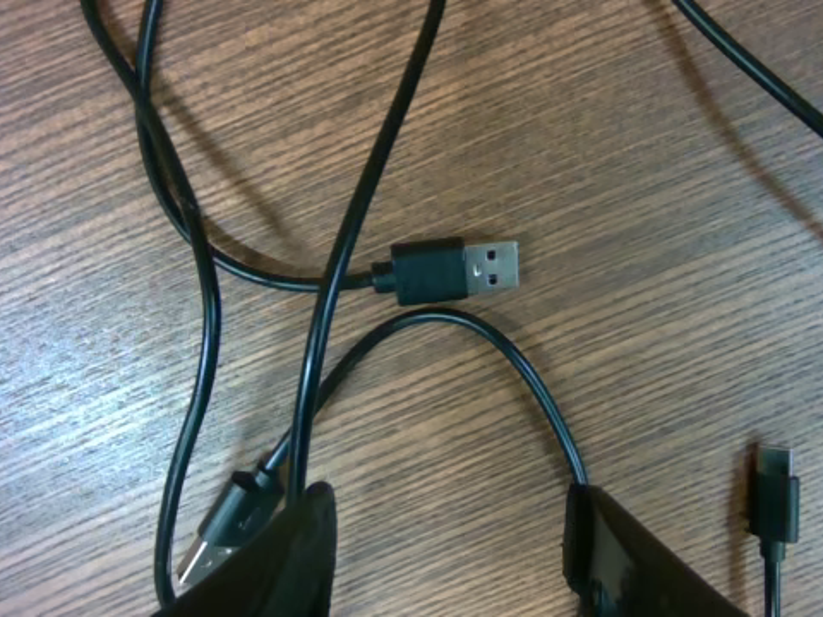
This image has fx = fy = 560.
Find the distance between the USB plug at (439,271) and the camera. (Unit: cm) 13.0 cm.
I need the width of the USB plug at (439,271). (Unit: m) 0.014 m.
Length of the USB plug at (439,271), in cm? 3.4 cm.
